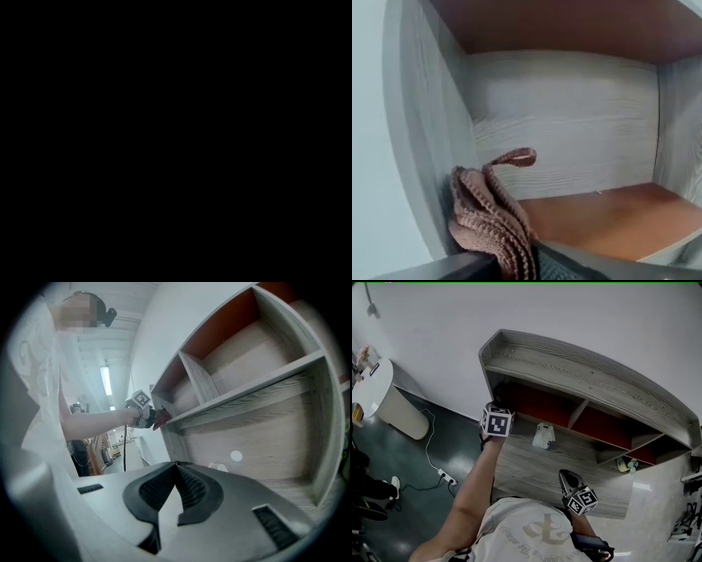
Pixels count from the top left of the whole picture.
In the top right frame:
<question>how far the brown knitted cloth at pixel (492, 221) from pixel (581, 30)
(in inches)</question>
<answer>Approx. 7.5 in</answer>
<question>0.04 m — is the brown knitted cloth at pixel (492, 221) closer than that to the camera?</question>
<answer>No</answer>
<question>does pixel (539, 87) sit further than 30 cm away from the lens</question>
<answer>No</answer>
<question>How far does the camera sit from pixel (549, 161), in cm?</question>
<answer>Approx. 20.4 cm</answer>
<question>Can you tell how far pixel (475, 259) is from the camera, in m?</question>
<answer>Approx. 0.070 m</answer>
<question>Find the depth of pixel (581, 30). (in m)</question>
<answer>Approx. 0.142 m</answer>
